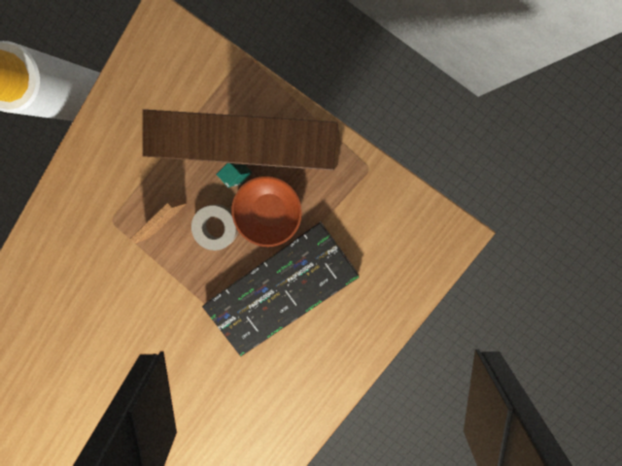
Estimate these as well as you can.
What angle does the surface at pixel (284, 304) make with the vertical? 90 degrees
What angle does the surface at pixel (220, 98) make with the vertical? 90 degrees
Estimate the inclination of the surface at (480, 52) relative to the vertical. 0 degrees
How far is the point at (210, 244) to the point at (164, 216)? 6.9 cm
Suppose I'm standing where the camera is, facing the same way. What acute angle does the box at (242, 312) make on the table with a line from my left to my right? 36 degrees
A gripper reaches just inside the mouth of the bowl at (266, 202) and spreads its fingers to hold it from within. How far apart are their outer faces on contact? 8.8 cm
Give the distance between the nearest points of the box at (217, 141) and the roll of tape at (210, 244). 6.6 cm
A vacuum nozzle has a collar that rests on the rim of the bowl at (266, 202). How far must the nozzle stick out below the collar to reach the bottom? 2.2 cm
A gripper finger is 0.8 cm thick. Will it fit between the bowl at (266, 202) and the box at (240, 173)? nope
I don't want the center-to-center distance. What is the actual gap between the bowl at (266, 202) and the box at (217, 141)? 2.1 cm
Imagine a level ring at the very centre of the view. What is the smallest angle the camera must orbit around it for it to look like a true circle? 11 degrees
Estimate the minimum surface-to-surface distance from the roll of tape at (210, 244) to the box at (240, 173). 3.7 cm
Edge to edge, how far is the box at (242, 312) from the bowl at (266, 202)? 0.8 cm
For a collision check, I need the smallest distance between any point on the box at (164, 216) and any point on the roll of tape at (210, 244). 2.2 cm
